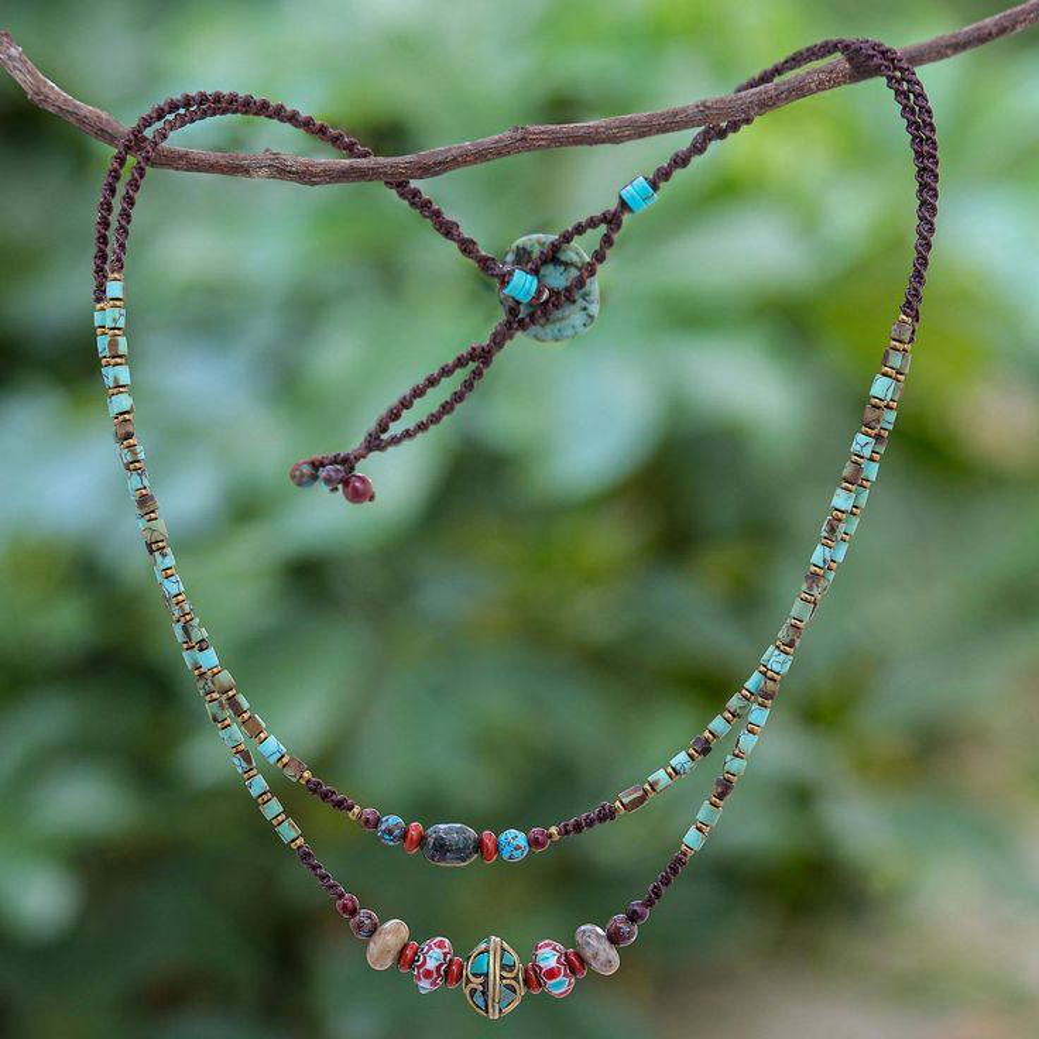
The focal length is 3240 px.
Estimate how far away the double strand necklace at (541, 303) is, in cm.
58.3
